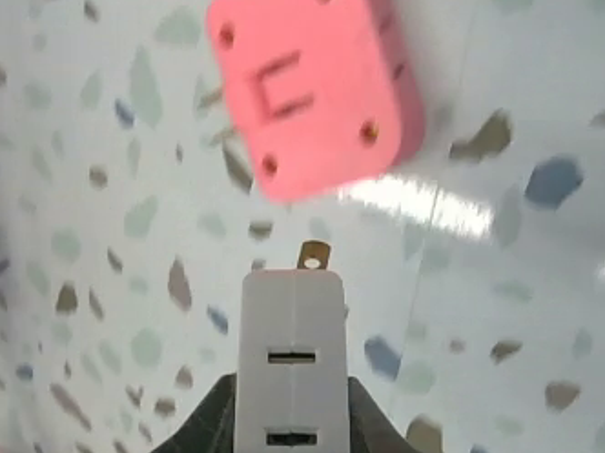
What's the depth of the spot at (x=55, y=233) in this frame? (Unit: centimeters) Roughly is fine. The spot at (x=55, y=233) sits about 31 centimeters away.
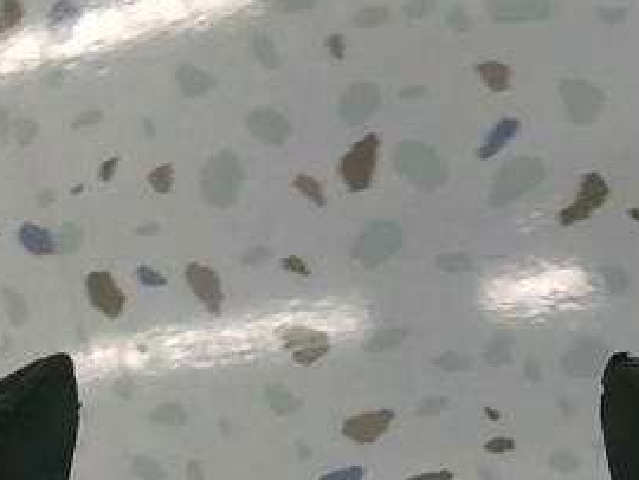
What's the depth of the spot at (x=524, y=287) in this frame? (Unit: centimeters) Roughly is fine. The spot at (x=524, y=287) sits about 31 centimeters away.
